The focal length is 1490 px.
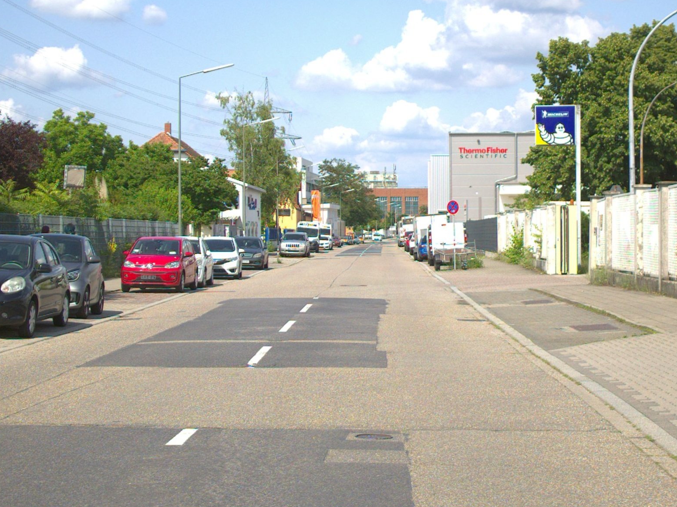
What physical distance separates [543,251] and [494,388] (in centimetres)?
4357

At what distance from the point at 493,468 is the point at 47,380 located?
680cm

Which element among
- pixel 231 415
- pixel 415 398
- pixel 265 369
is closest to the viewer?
pixel 231 415

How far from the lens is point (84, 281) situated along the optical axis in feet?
89.1

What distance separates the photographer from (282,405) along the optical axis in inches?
508

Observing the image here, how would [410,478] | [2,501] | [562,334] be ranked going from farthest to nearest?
1. [562,334]
2. [410,478]
3. [2,501]

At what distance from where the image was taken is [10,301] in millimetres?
21965

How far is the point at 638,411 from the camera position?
41.0 feet

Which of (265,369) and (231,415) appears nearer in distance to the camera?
(231,415)

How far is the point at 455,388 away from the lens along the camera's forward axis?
14351 millimetres

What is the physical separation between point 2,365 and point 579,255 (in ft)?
126

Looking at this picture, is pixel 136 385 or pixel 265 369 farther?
pixel 265 369

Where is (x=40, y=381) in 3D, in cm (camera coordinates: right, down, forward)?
(-300, 128, 1501)

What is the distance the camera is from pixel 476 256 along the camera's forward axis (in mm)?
61038

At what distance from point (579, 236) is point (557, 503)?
45.7 meters

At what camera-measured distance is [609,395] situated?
1381 centimetres

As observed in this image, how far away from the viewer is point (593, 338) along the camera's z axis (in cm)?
2092

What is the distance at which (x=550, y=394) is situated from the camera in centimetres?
1382

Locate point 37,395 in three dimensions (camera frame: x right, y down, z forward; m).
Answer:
(-2.75, 1.29, 13.66)

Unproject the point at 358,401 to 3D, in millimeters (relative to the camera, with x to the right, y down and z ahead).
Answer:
(173, 1294, 13102)

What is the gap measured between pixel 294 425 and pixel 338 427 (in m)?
0.36

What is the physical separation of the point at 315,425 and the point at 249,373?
3900 millimetres

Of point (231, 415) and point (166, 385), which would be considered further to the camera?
point (166, 385)
